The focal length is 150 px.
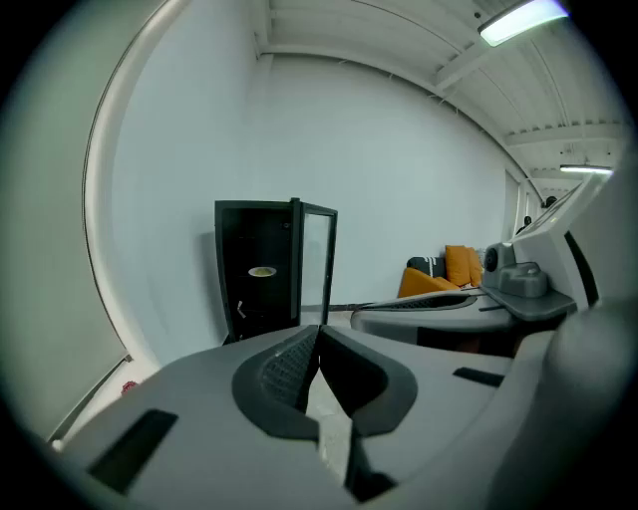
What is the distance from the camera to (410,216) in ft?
4.736

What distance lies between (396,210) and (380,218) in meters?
0.204

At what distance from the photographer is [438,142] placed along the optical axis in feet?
4.158

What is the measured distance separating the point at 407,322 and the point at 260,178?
141.8cm

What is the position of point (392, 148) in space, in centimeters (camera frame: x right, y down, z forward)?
(73.6, -106.8, 124.5)

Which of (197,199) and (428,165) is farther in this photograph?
(428,165)

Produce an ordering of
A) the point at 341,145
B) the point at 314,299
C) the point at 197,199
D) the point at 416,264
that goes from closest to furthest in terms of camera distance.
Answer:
the point at 197,199 < the point at 314,299 < the point at 341,145 < the point at 416,264

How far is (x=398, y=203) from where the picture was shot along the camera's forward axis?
1393mm

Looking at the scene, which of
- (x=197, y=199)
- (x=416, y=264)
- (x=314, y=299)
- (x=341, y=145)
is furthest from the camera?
(x=416, y=264)

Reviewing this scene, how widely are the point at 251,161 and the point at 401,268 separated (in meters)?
1.861

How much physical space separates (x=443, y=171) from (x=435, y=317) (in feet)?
7.112

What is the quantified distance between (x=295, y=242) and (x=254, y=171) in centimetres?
96.3

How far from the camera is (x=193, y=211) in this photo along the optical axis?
25.03 inches

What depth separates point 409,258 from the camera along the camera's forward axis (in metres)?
1.570

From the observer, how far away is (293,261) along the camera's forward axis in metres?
0.645

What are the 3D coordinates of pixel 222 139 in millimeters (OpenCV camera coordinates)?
(-631, -755, 744)

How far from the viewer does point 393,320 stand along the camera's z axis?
0.277 ft

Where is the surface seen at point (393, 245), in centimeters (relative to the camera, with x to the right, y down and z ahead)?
(78.8, -9.7, 150.4)

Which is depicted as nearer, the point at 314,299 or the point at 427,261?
the point at 314,299

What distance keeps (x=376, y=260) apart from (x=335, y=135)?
4.218 feet

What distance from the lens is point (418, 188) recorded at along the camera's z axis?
1377mm

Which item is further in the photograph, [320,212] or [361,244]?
[361,244]

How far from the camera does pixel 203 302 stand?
770mm
